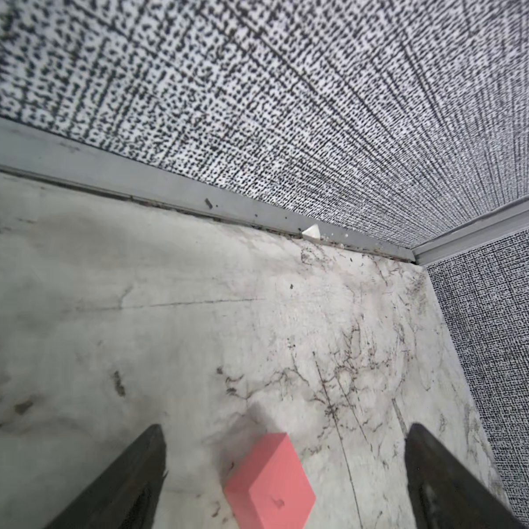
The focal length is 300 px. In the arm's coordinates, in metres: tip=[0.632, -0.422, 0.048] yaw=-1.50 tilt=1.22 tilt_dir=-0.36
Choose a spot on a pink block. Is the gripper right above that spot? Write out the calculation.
Pink block: at (271, 485)
Going straight down, the gripper lands at: (209, 447)
Offset right in the image ≈ 0.020 m
Offset up in the image ≈ -0.011 m
Image right, in the arm's axes = (cos(yaw), sin(yaw)) = (cos(-1.50), sin(-1.50)) = (0.071, -0.997)
Image up, in the arm's axes = (-sin(yaw), cos(yaw)) = (0.997, 0.071)
Move = offset right · image right + offset up · image up = 0.020 · (0.071, -0.997) + (-0.011) · (0.997, 0.071) = (-0.010, -0.021) m
Goal = tip + move = (0.632, -0.422) + (-0.010, -0.021) = (0.622, -0.443) m
Length of the move = √((-0.010)² + (-0.021)²) = 0.023 m
Lined up (within 0.02 m)? 0.023 ≥ 0.02, so no
